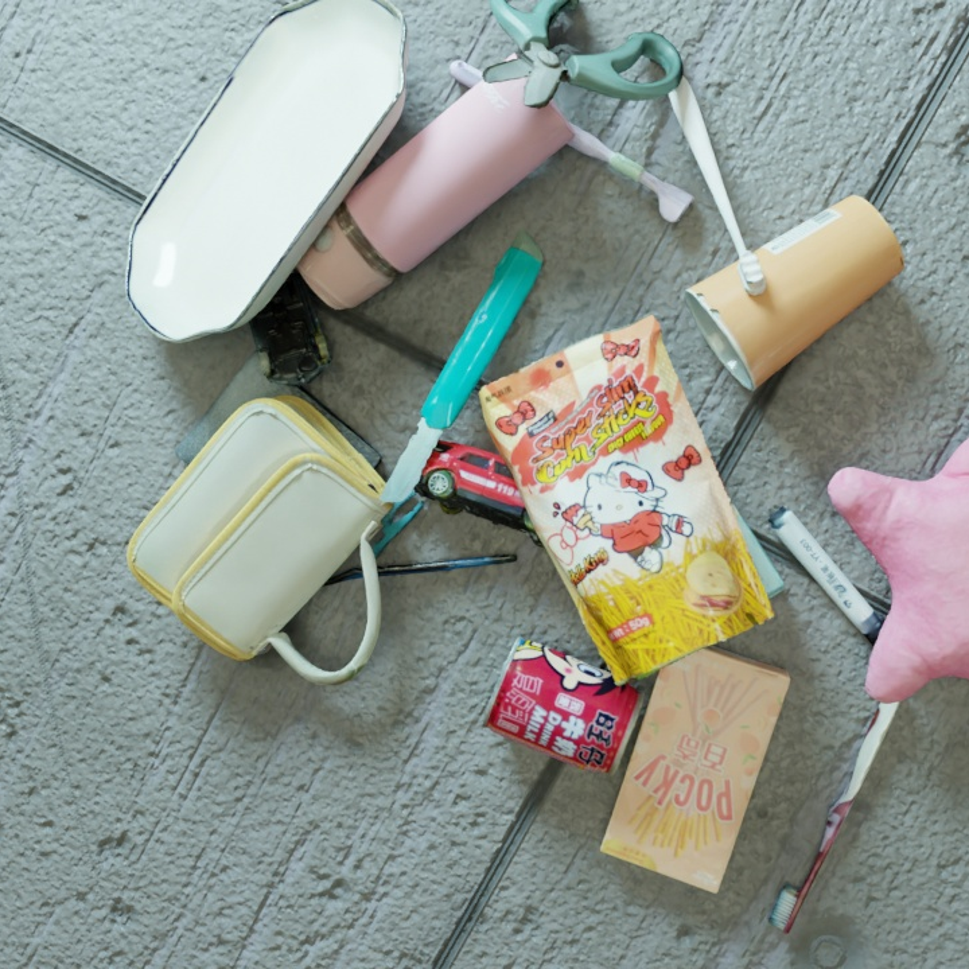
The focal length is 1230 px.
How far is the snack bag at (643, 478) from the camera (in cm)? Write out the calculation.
Edges: (561, 351), (695, 651)
Real span parallel to the image plane ≈ 20.4 cm
Span in the image = √((695 − 561)² + (651 − 351)²) = 329 px
Distance = focal length × real span ÷ span in the image = 1230 × 20.4 ÷ 329 = 76.3 cm
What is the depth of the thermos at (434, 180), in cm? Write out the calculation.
Edges: (316, 296), (552, 104)
Real span parallel to the image plane ≈ 20.1 cm
Span in the image = √((552 − 316)² + (296 − 104)²) = 304 px
Distance = focal length × real span ÷ span in the image = 1230 × 20.1 ÷ 304 = 81.3 cm
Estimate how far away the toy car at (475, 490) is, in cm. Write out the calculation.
Edges: (415, 486), (528, 519)
Real span parallel to the image plane ≈ 7.9 cm
Span in the image = √((528 − 415)² + (519 − 486)²) = 118 px
Distance = focal length × real span ÷ span in the image = 1230 × 7.9 ÷ 118 = 82.3 cm
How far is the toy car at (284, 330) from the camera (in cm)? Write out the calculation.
Edges: (284, 282), (315, 377)
Real span parallel to the image plane ≈ 6.9 cm
Span in the image = √((315 − 284)² + (377 − 282)²) = 100 px
Distance = focal length × real span ÷ span in the image = 1230 × 6.9 ÷ 100 = 84.9 cm
